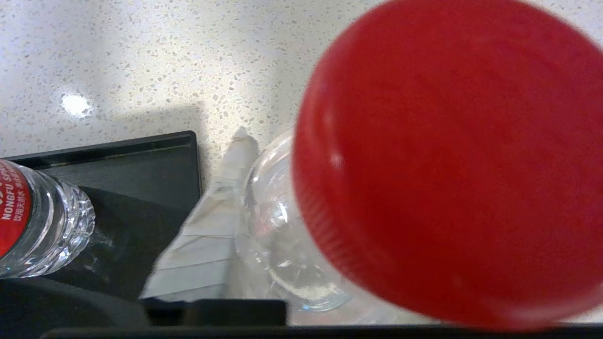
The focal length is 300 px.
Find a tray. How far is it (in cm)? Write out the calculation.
Position in the image: (137, 177)
Edge pixels: (100, 144), (123, 299)
Span in pixels = sqrt((123 - 100)**2 + (299 - 144)**2) = 157 px
Real span ~ 11.1 cm
Depth = focal length * real span / span in pixels = 300 * 11.1 / 157 = 21.2 cm
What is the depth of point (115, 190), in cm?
22.0
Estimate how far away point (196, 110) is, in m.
0.245
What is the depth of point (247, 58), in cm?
25.5
